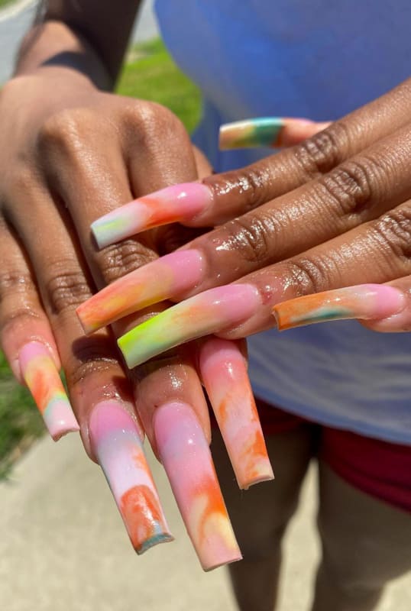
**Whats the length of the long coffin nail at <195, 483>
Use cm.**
4.0 cm

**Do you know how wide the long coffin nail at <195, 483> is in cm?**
1.1 cm

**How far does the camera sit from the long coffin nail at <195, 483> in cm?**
22.1 cm

